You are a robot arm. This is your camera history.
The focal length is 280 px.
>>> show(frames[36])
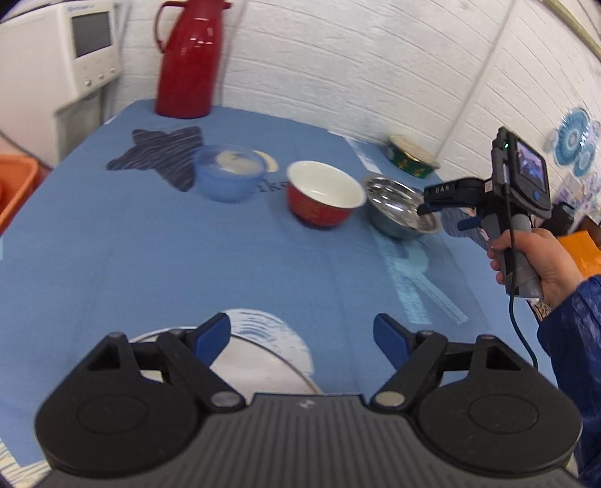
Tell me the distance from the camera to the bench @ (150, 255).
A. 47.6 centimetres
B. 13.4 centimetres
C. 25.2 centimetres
C
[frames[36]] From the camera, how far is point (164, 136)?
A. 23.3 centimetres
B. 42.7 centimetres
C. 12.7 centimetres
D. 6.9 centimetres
B
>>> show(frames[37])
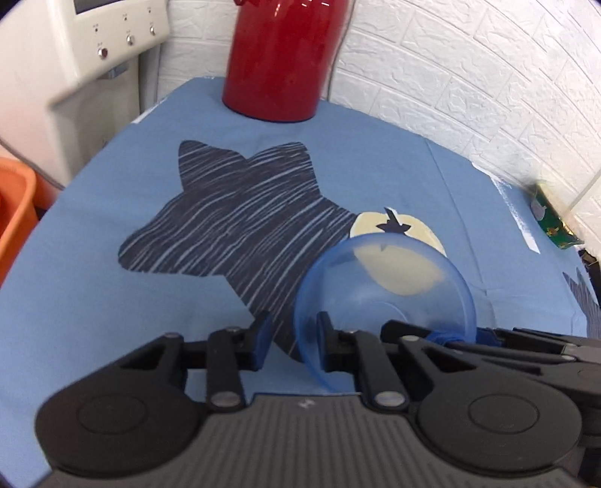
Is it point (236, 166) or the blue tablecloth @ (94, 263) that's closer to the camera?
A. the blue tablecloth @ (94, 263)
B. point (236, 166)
A
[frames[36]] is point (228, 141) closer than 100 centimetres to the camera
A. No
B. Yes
B
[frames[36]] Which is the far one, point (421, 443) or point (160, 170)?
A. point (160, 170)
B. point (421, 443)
A
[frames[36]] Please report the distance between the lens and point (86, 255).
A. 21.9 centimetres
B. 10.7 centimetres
A
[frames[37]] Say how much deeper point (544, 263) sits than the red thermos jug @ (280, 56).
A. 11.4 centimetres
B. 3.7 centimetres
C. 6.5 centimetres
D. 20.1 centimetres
C
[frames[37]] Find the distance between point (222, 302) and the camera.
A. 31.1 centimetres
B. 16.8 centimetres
B
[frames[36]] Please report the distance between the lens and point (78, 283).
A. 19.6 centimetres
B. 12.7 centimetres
A
